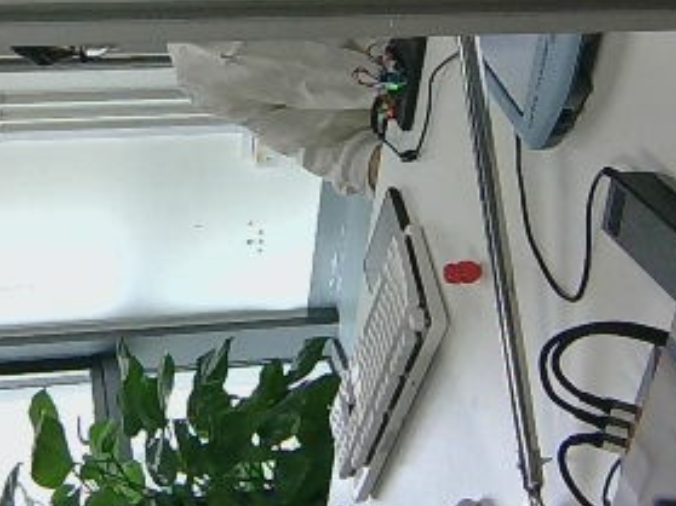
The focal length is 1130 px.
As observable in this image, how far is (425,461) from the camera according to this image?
1.312 m

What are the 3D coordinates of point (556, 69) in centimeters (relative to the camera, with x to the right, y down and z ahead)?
(16.4, -13.9, 86.3)

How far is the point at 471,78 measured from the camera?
0.934 m

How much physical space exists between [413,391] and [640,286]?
51.1cm

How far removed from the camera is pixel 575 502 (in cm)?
93.5

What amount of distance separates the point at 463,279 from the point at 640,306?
298 millimetres

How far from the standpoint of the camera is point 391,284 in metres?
1.296

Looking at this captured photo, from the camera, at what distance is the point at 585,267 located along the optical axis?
2.987 ft

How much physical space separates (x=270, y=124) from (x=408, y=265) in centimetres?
55.7

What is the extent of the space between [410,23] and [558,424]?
55.7 centimetres

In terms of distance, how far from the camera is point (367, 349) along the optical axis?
1.408m

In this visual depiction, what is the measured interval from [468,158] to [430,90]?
4.74 inches

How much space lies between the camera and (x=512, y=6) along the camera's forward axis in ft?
1.558

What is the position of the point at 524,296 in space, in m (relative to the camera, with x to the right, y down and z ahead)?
(0.161, 0.036, 1.016)

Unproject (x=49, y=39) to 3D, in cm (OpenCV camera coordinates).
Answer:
(-11.3, -8.4, 43.1)

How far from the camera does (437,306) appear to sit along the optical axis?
1210mm

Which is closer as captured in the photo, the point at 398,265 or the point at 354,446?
the point at 398,265

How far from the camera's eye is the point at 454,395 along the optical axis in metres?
1.202

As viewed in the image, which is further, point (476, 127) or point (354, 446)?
point (354, 446)

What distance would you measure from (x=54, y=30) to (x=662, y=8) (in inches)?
10.22

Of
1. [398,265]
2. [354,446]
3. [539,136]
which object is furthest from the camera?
[354,446]

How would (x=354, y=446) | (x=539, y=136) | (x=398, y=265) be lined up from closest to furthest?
1. (x=539, y=136)
2. (x=398, y=265)
3. (x=354, y=446)
